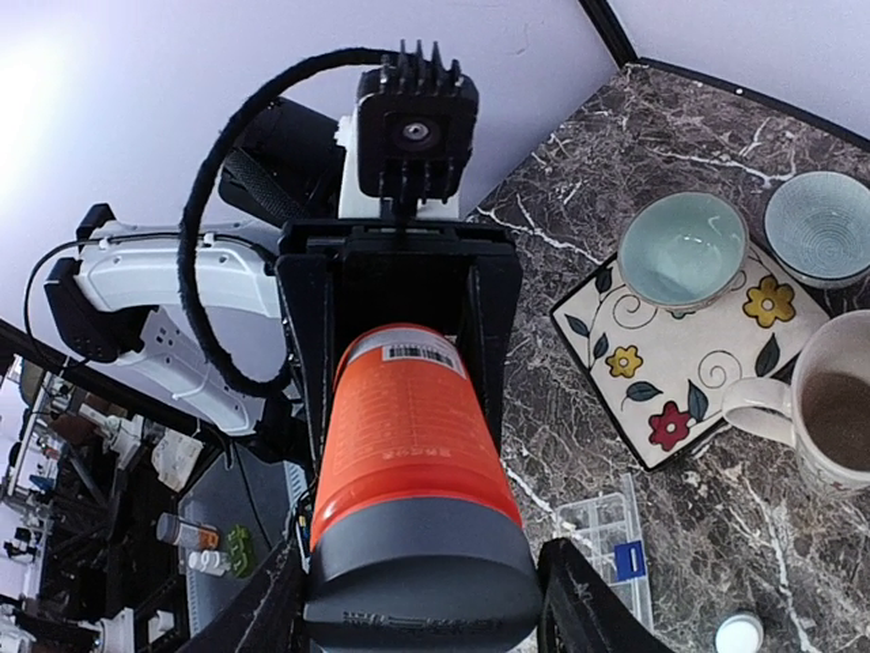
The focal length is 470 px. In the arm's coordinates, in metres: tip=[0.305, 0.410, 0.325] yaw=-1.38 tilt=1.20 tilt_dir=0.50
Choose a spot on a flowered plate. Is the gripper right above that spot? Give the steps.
Flowered plate: pixel (659, 366)
Where the gripper would land: (423, 564)
Gap right in the picture ≈ 0.030 m
Gap up in the picture ≈ 0.185 m
Picture right, in the arm's axes = (cos(yaw), sin(yaw)) = (cos(-1.38), sin(-1.38)) = (0.190, -0.982)
Picture up, in the arm's axes = (-sin(yaw), cos(yaw)) = (0.982, 0.190)
Move = gap right * picture right + gap up * picture up = 0.030 * (0.190, -0.982) + 0.185 * (0.982, 0.190) = (0.187, 0.006) m
New position = tip + move = (0.305, 0.410) + (0.187, 0.006) = (0.492, 0.416) m
Length of the move = sqrt(0.187^2 + 0.006^2) = 0.187 m
Lined up (within 0.02 m)? 0.187 >= 0.02, so no
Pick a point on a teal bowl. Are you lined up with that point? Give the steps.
Teal bowl: pixel (681, 257)
Where the gripper would land: (423, 564)
Gap right in the picture ≈ 0.087 m
Gap up in the picture ≈ 0.263 m
Picture right, in the arm's axes = (cos(yaw), sin(yaw)) = (cos(-1.38), sin(-1.38)) = (0.190, -0.982)
Picture up, in the arm's axes = (-sin(yaw), cos(yaw)) = (0.982, 0.190)
Move = gap right * picture right + gap up * picture up = 0.087 * (0.190, -0.982) + 0.263 * (0.982, 0.190) = (0.275, -0.035) m
New position = tip + move = (0.305, 0.410) + (0.275, -0.035) = (0.580, 0.375) m
Length of the move = sqrt(0.275^2 + (-0.035)^2) = 0.277 m
Lined up (within 0.02 m)? 0.277 >= 0.02, so no
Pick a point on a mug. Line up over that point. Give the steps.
Mug: pixel (820, 415)
Where the gripper would land: (423, 564)
Gap right in the picture ≈ 0.145 m
Gap up in the picture ≈ 0.086 m
Picture right, in the arm's axes = (cos(yaw), sin(yaw)) = (cos(-1.38), sin(-1.38)) = (0.190, -0.982)
Picture up, in the arm's axes = (-sin(yaw), cos(yaw)) = (0.982, 0.190)
Move = gap right * picture right + gap up * picture up = 0.145 * (0.190, -0.982) + 0.086 * (0.982, 0.190) = (0.112, -0.126) m
New position = tip + move = (0.305, 0.410) + (0.112, -0.126) = (0.417, 0.284) m
Length of the move = sqrt(0.112^2 + (-0.126)^2) = 0.169 m
Lined up before moving (within 0.02 m)? 0.169 >= 0.02, so no
